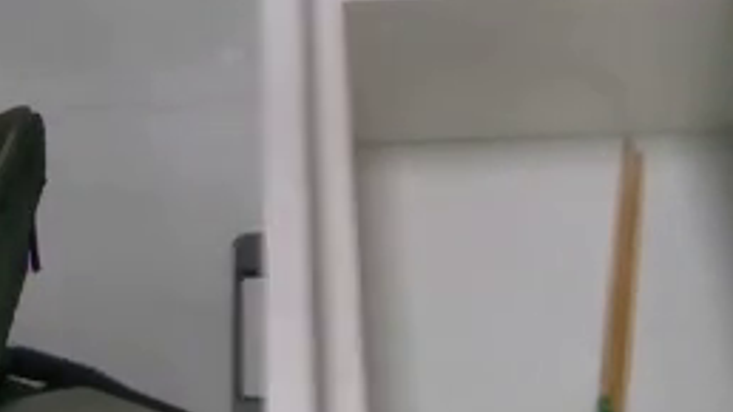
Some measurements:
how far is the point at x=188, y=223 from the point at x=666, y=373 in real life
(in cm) 57.0 cm
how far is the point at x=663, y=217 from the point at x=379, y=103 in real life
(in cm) 17.2 cm
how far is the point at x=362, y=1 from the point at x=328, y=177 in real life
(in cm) 9.7 cm
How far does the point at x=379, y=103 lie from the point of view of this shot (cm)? 50.8 cm
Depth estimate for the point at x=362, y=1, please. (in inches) 17.1 in
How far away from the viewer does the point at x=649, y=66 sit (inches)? 19.2 in
